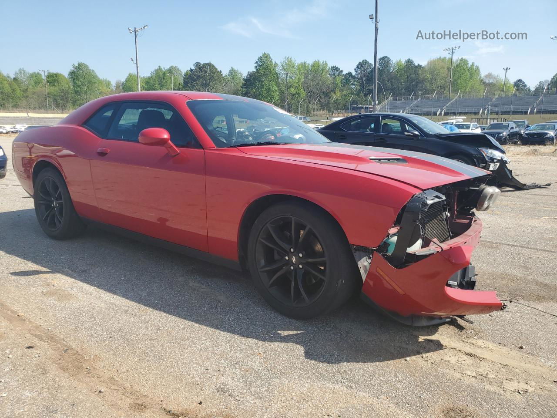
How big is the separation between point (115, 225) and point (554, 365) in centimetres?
356

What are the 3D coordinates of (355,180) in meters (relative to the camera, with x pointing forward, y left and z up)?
(2.51, -0.45, 0.17)

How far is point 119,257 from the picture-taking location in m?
4.16

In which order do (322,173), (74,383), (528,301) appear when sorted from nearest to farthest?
(74,383) < (322,173) < (528,301)

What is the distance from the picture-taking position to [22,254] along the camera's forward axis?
13.9 ft

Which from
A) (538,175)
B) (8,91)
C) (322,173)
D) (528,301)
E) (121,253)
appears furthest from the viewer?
(8,91)

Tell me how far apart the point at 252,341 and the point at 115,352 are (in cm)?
80

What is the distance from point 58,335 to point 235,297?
47.4 inches

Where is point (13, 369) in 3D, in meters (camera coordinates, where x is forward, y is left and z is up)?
(2.30, 1.43, -0.87)

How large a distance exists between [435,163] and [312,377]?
171 cm

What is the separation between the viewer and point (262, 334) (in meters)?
2.70

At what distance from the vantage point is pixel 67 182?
172 inches

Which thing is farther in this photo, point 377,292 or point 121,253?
point 121,253

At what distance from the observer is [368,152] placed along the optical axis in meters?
3.22

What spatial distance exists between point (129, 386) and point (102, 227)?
239 cm

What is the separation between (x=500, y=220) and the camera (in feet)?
19.6

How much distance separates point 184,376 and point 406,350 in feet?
4.23

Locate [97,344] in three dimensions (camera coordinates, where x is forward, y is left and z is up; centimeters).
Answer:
(256, 109, -81)

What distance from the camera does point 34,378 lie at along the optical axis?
222 centimetres

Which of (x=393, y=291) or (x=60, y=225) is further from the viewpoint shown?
(x=60, y=225)

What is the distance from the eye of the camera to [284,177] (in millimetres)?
2760

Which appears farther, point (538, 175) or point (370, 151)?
point (538, 175)

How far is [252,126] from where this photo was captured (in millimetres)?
3615
